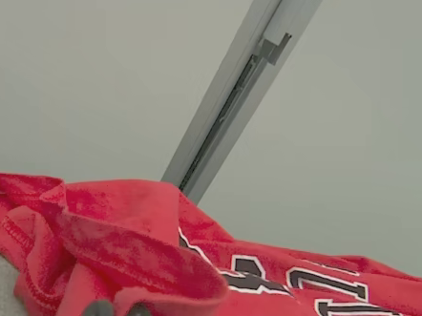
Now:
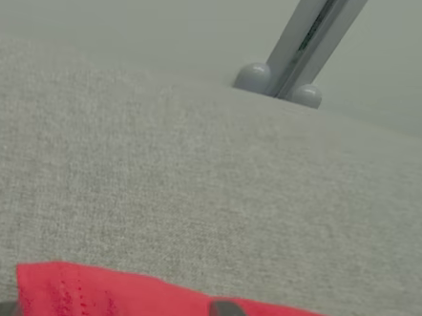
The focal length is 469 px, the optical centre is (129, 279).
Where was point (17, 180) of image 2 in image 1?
out of view
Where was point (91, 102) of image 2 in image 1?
out of view
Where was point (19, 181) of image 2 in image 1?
out of view
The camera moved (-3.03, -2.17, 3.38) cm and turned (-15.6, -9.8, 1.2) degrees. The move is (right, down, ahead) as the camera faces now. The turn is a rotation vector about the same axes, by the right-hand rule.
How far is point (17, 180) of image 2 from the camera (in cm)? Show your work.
In image 1: out of view, so can't triangulate
Depth by eye ≈ 17.5 cm
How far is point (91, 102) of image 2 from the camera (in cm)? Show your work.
In image 1: out of view, so can't triangulate
Depth by eye ≈ 22.3 cm
